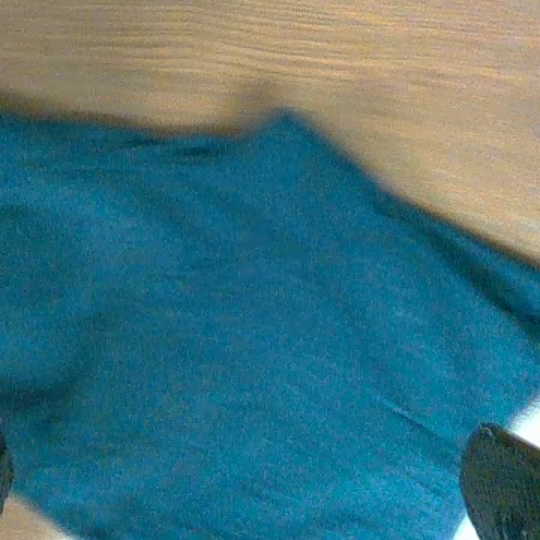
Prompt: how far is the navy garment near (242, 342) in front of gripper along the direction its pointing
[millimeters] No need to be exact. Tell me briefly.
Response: Roughly 212 millimeters.

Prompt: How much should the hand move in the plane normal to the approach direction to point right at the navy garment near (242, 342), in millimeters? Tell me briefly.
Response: It's 3 millimeters to the right and 114 millimeters down.

